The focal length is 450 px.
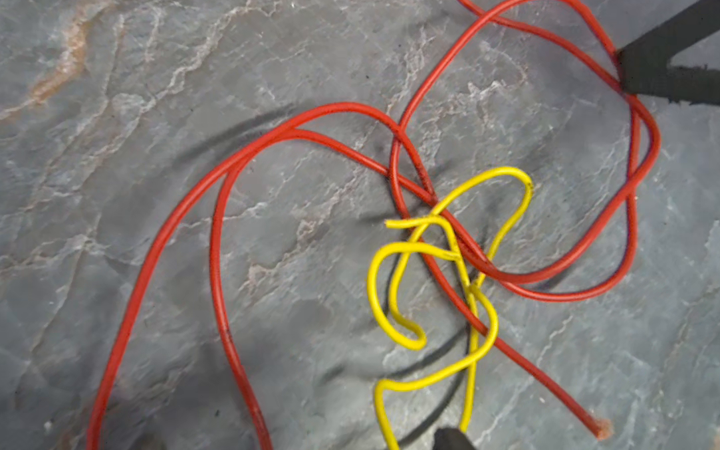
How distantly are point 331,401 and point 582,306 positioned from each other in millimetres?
113

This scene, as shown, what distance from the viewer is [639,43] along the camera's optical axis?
187 mm

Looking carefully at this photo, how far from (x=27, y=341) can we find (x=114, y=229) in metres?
0.037

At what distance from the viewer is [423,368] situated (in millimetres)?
163

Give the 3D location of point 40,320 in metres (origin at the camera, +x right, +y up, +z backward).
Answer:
(-0.092, -0.026, -0.117)

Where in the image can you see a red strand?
(335,108)

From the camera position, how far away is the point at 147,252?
13.4cm

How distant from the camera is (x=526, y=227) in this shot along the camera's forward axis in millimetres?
199

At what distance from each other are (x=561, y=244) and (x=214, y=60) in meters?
0.158

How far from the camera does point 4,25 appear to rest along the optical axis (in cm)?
13.1

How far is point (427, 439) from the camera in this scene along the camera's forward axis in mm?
158

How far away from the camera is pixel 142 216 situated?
0.136m

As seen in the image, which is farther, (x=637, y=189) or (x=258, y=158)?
(x=637, y=189)

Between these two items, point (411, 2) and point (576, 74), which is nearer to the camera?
point (411, 2)

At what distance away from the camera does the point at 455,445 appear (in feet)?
0.301

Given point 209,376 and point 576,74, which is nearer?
point 209,376

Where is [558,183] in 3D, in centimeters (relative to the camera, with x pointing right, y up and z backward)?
(8.5, 1.8, -21.3)

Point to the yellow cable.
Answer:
(371,288)

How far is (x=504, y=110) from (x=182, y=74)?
141 millimetres
